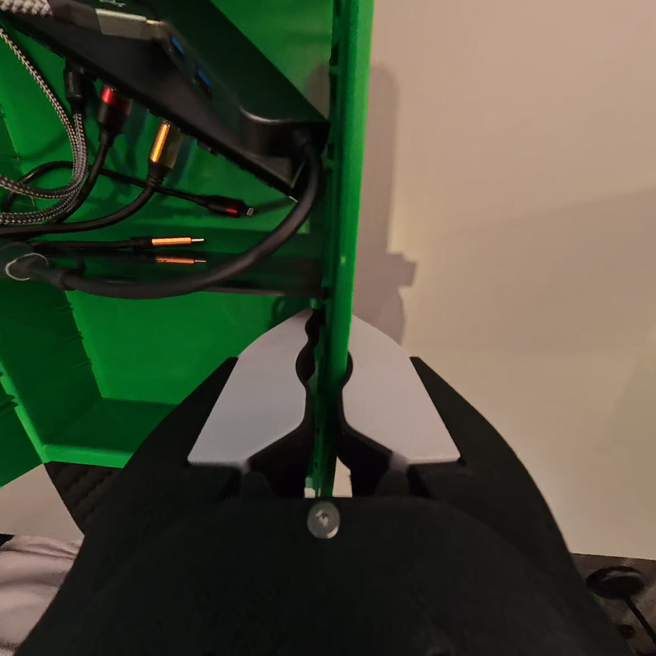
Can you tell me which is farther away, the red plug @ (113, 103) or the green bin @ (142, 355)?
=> The green bin.
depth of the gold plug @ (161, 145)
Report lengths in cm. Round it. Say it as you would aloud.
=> Thirteen centimetres.
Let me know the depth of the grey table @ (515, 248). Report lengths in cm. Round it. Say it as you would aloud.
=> Seventeen centimetres.
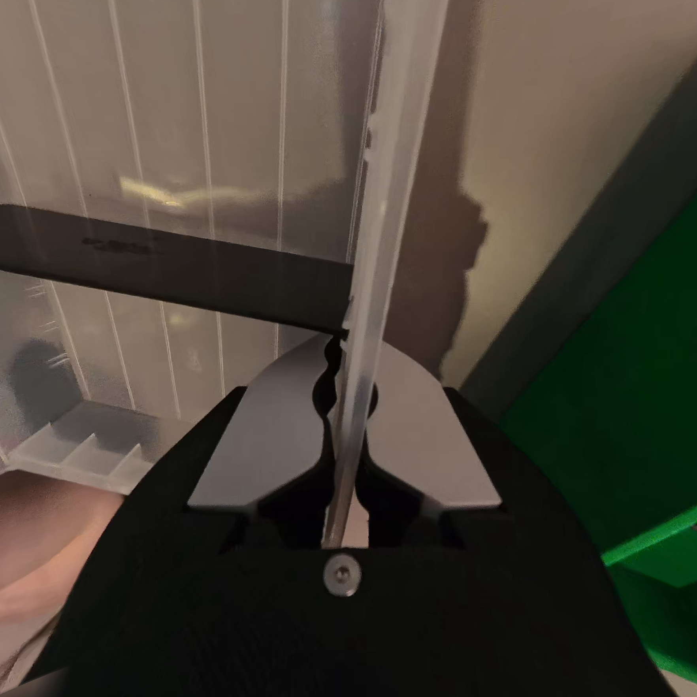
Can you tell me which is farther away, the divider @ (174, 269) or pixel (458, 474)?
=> The divider @ (174, 269).
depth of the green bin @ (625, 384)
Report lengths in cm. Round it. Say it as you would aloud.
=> Eleven centimetres.
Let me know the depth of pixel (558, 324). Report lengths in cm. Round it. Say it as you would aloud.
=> Sixteen centimetres.
